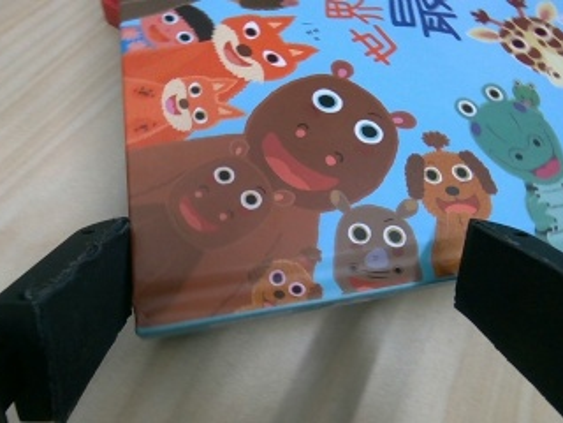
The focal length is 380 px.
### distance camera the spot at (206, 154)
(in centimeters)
~9.8 centimeters

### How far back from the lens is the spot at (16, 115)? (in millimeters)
~135 millimeters

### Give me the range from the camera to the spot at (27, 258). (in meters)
~0.116 meters

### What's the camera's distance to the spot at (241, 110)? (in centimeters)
~10.5 centimeters

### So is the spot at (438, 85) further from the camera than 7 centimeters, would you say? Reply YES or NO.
YES

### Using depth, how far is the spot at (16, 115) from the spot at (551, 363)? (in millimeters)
~171 millimeters

